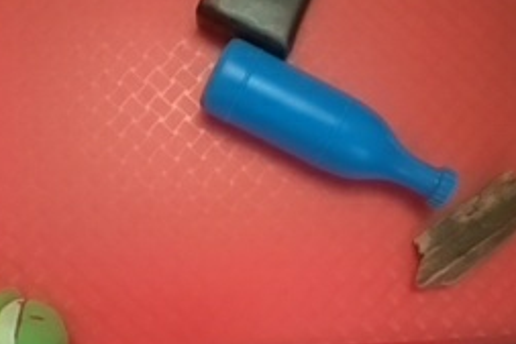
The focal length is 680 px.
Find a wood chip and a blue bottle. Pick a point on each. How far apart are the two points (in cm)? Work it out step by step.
Wood chip: at (472, 228), depth ~ 30.8 cm
Blue bottle: at (255, 92), depth ~ 29.3 cm
Gap in the image plane ~ 11.8 cm
Depth gap = 30.8 - 29.3 = 1.5 cm
Distance = sqrt(gap in the image plane**2 + depth gap**2) = sqrt(11.8**2 + 1.5**2) = 11.9 cm
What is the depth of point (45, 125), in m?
0.314
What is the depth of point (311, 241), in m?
0.314
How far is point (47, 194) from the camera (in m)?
0.312
